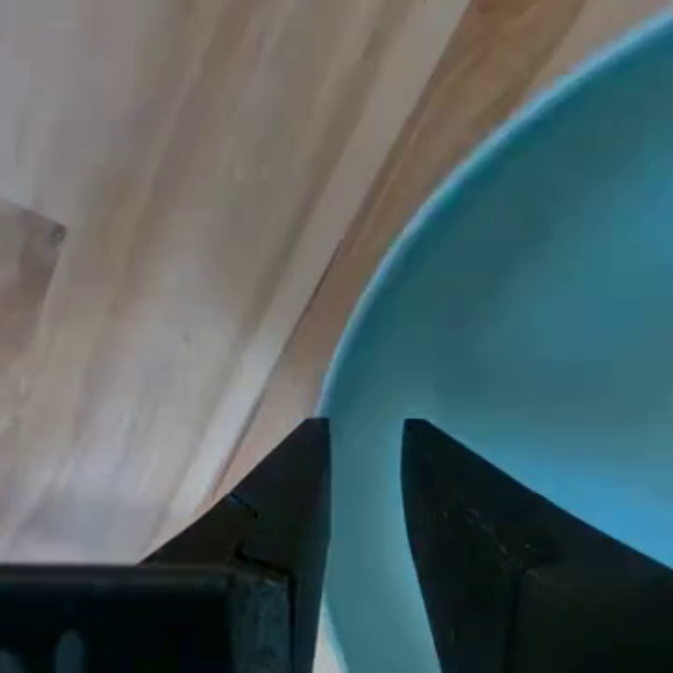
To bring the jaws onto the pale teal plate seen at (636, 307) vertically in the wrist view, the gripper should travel 1 inch up.
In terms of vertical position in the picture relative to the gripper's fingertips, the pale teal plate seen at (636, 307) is further up.
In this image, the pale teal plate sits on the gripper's right.
